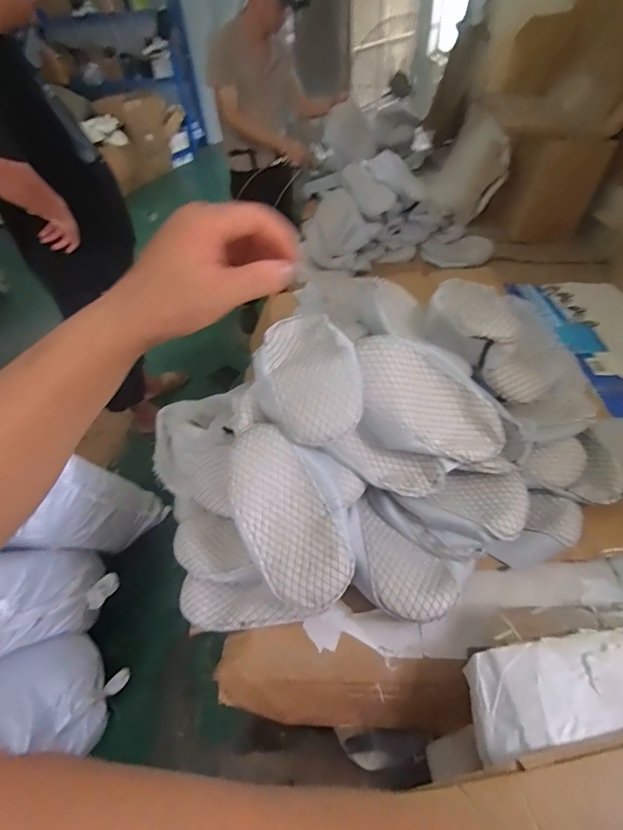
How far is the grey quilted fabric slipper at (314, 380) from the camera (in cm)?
81.7
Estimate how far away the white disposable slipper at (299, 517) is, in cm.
73.6
